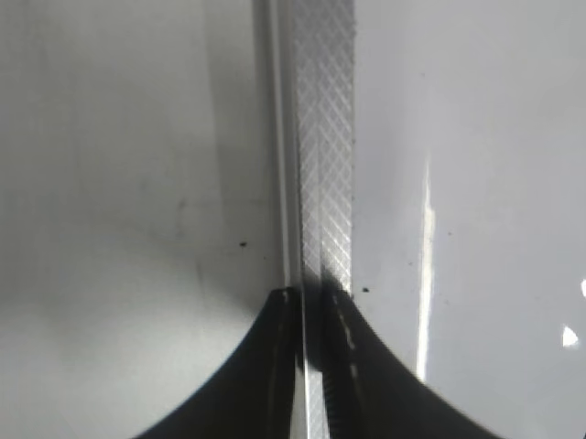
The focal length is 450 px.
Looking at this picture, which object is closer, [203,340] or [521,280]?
[203,340]

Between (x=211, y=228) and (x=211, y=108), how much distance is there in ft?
0.101

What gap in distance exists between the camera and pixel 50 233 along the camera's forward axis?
0.348 feet

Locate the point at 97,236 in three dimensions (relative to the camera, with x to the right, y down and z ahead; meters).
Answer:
(-0.047, 0.008, 0.109)

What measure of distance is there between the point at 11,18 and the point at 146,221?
5.0cm

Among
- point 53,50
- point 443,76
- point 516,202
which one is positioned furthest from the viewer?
point 516,202

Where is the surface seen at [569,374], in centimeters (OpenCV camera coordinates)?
(10.5, 6.4, 17.2)

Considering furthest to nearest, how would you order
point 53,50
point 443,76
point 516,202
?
point 516,202
point 443,76
point 53,50

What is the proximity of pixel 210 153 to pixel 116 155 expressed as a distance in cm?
2.1

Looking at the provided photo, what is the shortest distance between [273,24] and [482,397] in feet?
0.472

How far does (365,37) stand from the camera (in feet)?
0.355

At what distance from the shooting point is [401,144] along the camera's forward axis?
0.393 ft

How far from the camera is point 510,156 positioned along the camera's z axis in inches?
5.19

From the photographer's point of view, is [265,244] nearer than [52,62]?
No

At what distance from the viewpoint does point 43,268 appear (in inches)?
4.25

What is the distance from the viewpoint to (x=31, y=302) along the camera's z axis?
0.359 ft

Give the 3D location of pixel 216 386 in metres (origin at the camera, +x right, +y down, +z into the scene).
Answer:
(-0.013, 0.030, 0.075)

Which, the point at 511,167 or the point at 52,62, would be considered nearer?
the point at 52,62

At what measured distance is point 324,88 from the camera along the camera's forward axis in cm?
10.5

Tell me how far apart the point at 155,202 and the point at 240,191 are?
0.021 m

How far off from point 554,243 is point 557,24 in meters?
0.068

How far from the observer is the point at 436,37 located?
113 mm

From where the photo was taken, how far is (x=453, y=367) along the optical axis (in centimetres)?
15.2
